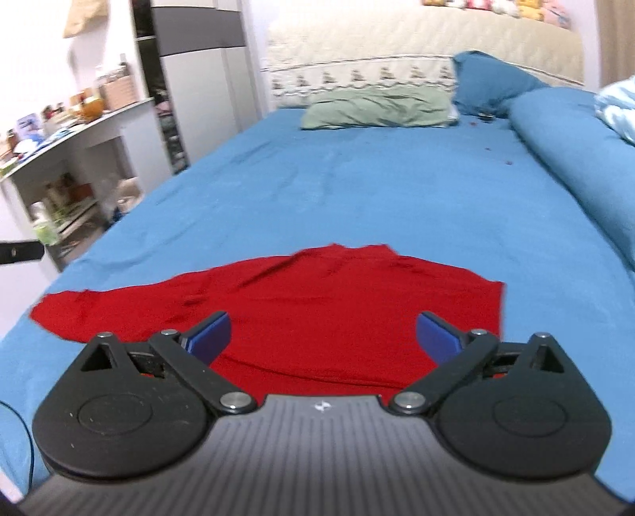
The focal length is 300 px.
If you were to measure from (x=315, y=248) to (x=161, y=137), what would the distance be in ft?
3.056

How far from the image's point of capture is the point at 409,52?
3.977 ft

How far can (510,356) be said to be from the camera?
7.6 cm

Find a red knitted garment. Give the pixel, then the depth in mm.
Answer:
(326, 314), 375 mm

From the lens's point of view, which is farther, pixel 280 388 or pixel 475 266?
pixel 475 266

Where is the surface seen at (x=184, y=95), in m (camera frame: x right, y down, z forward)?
(-0.653, -0.732, 1.143)

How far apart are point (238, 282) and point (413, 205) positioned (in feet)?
1.232

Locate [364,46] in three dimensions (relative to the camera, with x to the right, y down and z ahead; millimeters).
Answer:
(220, -1076, 1273)

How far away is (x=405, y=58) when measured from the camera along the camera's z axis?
4.062 ft

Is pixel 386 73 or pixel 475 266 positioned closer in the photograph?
pixel 475 266

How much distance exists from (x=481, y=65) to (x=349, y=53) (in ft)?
2.274

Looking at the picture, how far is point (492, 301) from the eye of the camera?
1.128 ft

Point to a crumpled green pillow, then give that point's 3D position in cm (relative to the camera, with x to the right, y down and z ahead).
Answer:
(377, 107), at (21.9, -57.7, 107.7)

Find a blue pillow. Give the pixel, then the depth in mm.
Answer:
[488,85], 1034 mm

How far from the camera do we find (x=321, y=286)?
0.418 meters

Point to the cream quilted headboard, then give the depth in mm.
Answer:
[417,52], 1198 mm

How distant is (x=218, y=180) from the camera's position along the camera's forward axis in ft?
2.691

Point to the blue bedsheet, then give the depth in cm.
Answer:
[357,191], 66.0 cm

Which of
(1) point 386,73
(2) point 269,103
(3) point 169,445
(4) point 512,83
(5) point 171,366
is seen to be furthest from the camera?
(2) point 269,103

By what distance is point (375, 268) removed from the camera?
1.435ft

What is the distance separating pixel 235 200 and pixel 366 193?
0.312 m

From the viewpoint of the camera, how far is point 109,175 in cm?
105.3
